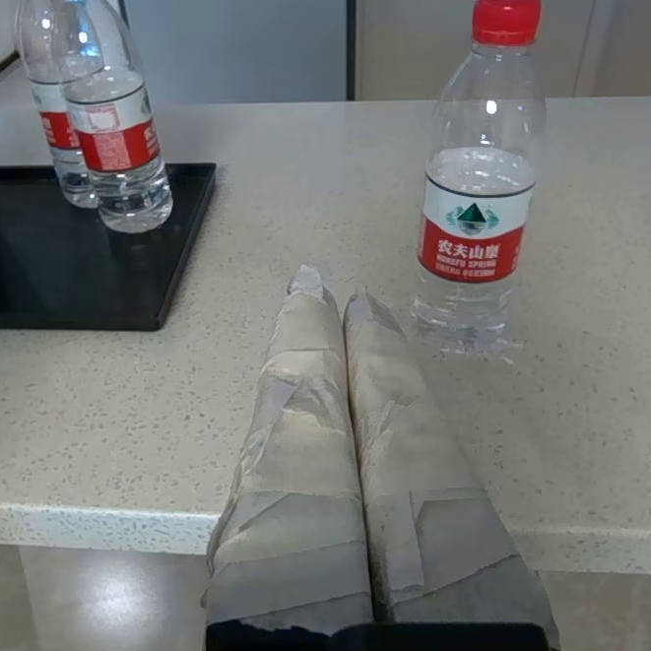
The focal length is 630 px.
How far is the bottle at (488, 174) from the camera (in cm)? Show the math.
Real size ≈ 5.9 cm
Edge pixels: (427, 167), (536, 181)
Apparent size = √((536 − 427)² + (181 − 167)²) = 110 px
Distance = focal length × real size / apparent size = 630 × 5.9 / 110 = 33.8 cm
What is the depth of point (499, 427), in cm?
37.3
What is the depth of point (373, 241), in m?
0.520
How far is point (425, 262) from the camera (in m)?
0.388
